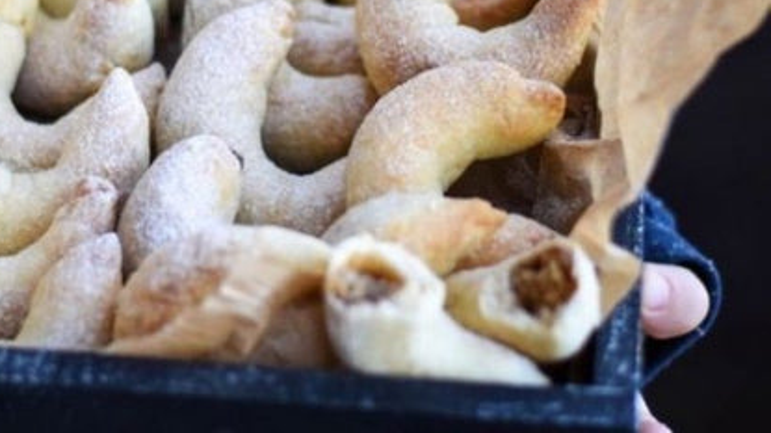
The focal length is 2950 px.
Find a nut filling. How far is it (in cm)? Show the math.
Position in the image: (545, 281)
Edge pixels: (521, 305), (569, 253)
Span in pixels = √((569 - 521)² + (305 - 253)²) = 71 px
Actual span ≈ 1.8 cm
Depth = focal length × actual span / span in pixels = 2950 × 1.8 / 71 = 74.8 cm
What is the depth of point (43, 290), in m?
0.80
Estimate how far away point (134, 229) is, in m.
0.81
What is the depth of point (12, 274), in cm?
81.6
